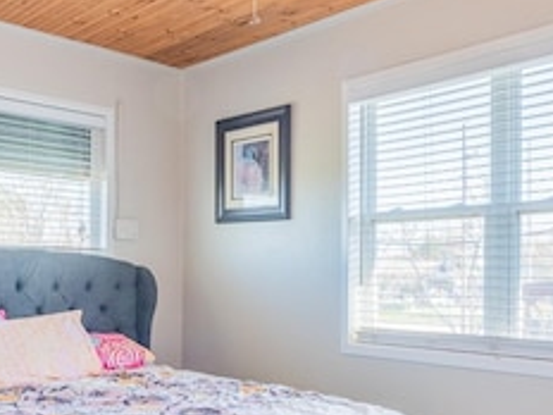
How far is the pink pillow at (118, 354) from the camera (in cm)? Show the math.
Opposite edges: (95, 352), (152, 352)
Real span: about 30.4 cm
Span in pixels = 152 - 95 = 57 px
Focal length: about 710 px
Distance = focal length * real span / span in pixels = 710 * 30.4 / 57 = 378.7 cm
